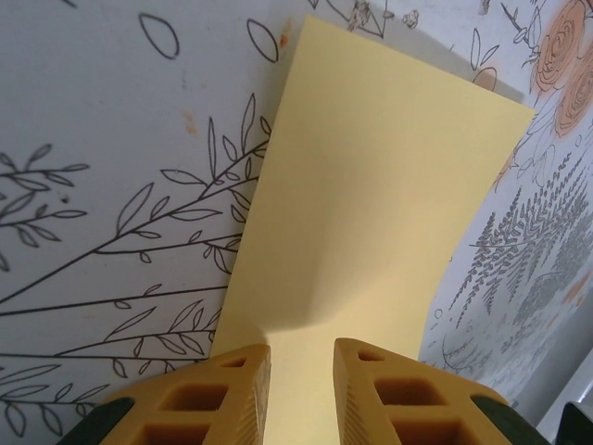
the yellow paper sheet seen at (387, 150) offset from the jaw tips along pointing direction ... 1.3 centimeters
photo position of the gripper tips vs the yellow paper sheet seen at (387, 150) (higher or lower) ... lower
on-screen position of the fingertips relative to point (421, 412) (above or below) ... above
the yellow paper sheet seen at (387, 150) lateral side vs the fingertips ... right
